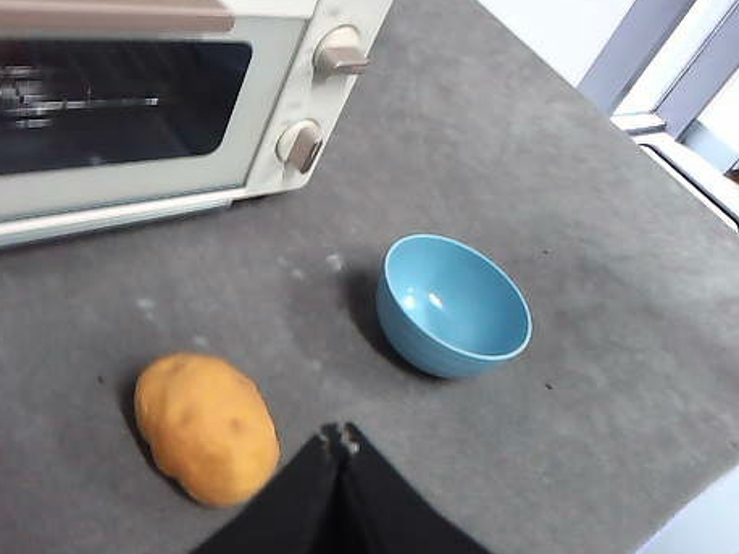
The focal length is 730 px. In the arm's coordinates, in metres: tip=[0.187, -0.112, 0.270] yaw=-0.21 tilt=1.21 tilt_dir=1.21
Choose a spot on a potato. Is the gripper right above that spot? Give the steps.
Potato: pixel (207, 427)
Spot straight below the gripper: below the picture
Error right in the picture ≈ 0.008 m
Error up in the picture ≈ 0.168 m
Picture right, in the arm's axes = (cos(yaw), sin(yaw)) = (cos(-0.21), sin(-0.21)) = (0.978, -0.208)
Picture up, in the arm's axes = (-sin(yaw), cos(yaw)) = (0.208, 0.978)
Move = error right × picture right + error up × picture up = 0.008 × (0.978, -0.208) + 0.168 × (0.208, 0.978) = (0.043, 0.163) m
New position = tip + move = (0.187, -0.112) + (0.043, 0.163) = (0.230, 0.051) m
Length of the move = √(0.043² + 0.163²) = 0.169 m
Lined up (within 0.02 m)? 0.169 ≥ 0.02, so no
